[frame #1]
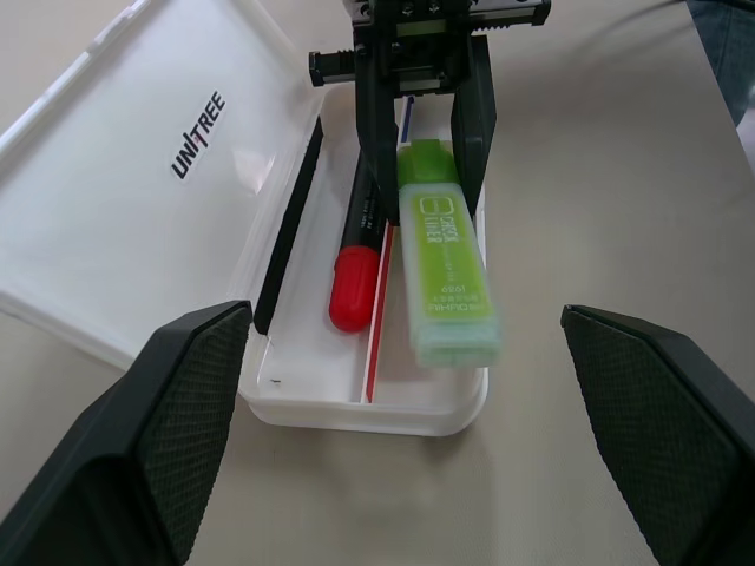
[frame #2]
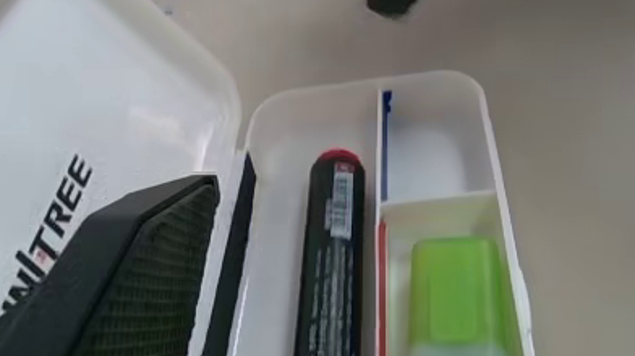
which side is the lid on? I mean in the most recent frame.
right
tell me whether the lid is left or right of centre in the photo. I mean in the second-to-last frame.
left
